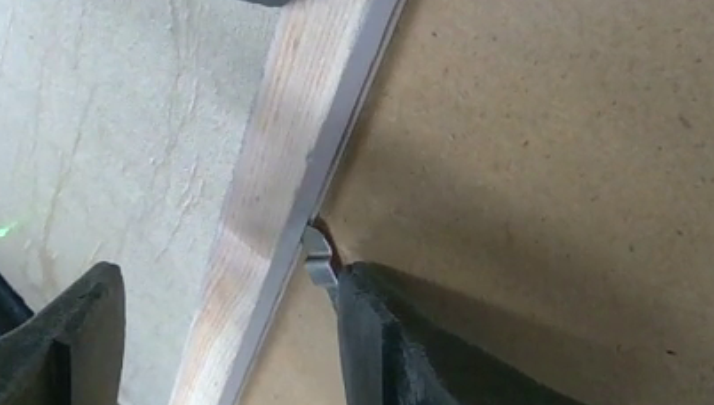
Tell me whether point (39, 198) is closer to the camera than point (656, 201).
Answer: no
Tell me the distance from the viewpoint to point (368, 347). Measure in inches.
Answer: The camera is 4.6 inches from point (368, 347).
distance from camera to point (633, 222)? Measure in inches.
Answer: It's about 4.4 inches away.
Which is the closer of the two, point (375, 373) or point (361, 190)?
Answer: Point (375, 373).
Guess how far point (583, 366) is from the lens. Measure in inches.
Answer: 5.0 inches, roughly.
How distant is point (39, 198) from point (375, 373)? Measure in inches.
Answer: Best guess: 7.5 inches.
